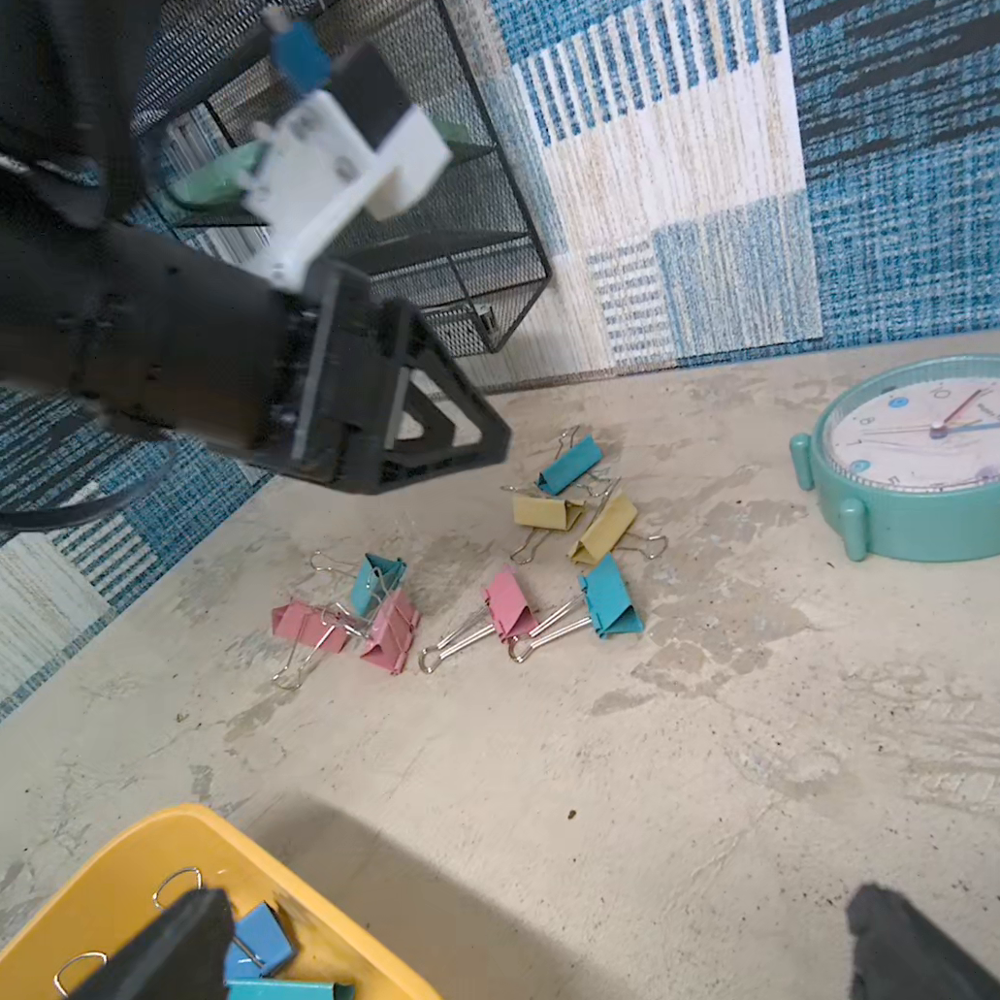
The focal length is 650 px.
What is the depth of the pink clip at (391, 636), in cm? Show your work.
Real span ≈ 4.9 cm
Opposite edges: (380, 667), (406, 595)
Span in the image = √((406 − 380)² + (667 − 595)²) = 77 px
Depth = focal length × real span ÷ span in the image = 650 × 4.9 ÷ 77 = 41.4 cm
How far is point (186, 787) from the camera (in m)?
0.426
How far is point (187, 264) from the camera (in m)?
0.206
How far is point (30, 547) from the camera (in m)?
0.666
